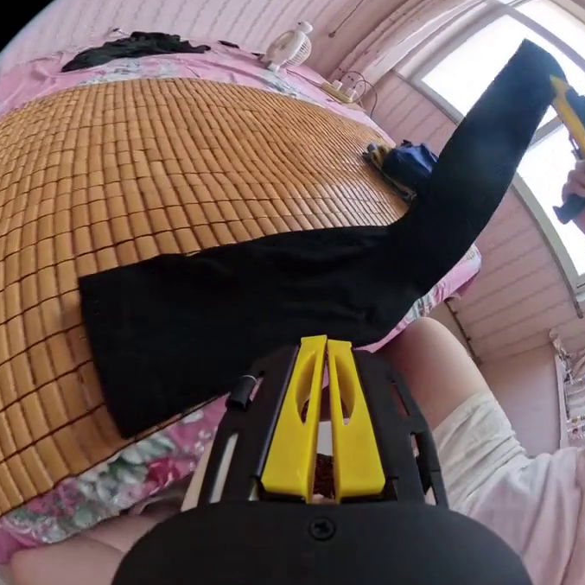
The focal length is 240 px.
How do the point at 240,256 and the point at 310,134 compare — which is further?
the point at 310,134

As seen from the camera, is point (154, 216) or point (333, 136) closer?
point (154, 216)

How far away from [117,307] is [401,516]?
266 mm

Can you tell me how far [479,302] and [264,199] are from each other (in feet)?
5.99

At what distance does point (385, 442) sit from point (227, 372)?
199mm

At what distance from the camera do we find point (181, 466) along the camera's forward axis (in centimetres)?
19.3

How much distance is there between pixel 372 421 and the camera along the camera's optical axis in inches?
2.73

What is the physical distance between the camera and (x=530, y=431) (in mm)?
719

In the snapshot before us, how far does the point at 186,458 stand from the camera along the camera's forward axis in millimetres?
197

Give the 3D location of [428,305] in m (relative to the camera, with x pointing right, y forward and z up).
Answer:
(0.333, 0.540, -0.023)

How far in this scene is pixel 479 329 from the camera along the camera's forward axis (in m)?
1.54

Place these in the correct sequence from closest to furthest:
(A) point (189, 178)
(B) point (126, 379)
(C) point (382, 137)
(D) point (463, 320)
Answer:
(B) point (126, 379) < (A) point (189, 178) < (C) point (382, 137) < (D) point (463, 320)

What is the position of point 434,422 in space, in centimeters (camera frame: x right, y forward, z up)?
(20.4, 27.7, -18.3)

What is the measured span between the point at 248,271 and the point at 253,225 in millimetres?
106

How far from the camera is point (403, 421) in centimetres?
6.7

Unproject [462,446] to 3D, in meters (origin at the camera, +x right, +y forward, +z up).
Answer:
(0.217, 0.218, -0.193)

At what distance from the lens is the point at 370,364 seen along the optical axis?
0.312ft

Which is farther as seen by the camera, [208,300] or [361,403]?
[208,300]

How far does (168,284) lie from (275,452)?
23.1cm

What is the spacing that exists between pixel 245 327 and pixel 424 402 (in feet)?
0.96

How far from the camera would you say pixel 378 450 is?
5.9 centimetres

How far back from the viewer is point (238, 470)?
5.7cm

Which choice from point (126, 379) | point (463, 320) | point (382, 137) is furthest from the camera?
point (463, 320)
